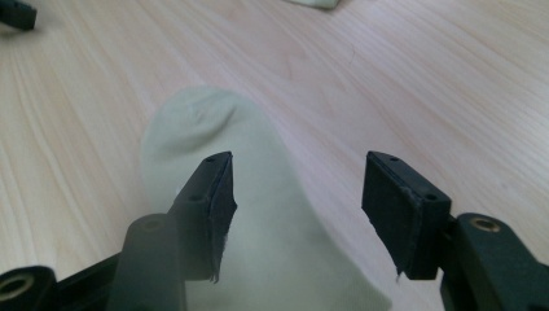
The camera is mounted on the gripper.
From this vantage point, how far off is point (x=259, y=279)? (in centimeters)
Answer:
13.6 centimeters
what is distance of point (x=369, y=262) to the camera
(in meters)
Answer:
0.138 meters
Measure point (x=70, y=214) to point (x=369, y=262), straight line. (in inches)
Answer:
6.3 inches
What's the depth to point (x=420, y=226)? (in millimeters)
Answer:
70 millimeters
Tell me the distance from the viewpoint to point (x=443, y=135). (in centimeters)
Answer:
17.0 centimeters
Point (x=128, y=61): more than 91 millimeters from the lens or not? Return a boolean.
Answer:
true
